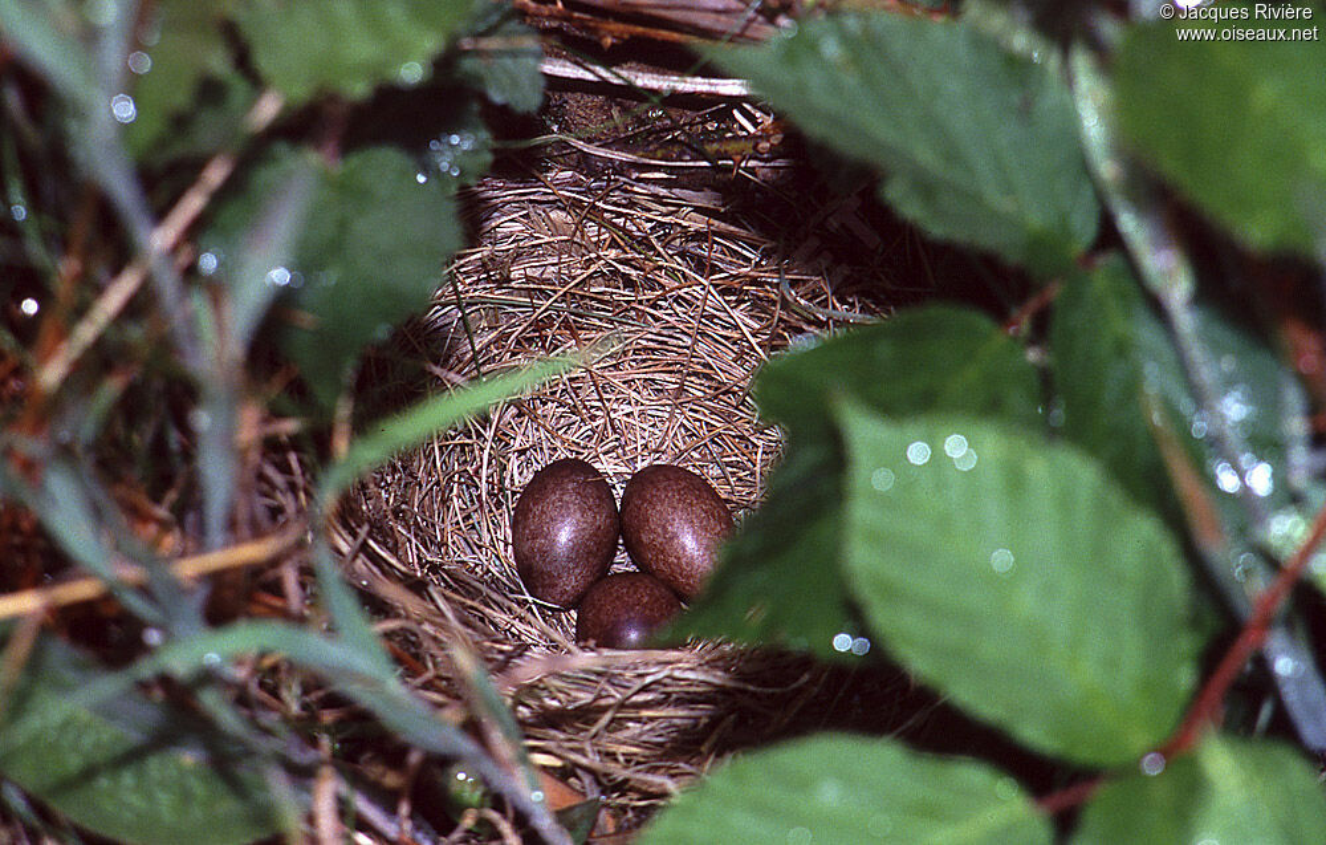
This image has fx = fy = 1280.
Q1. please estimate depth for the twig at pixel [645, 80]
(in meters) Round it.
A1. That's 0.18 metres.

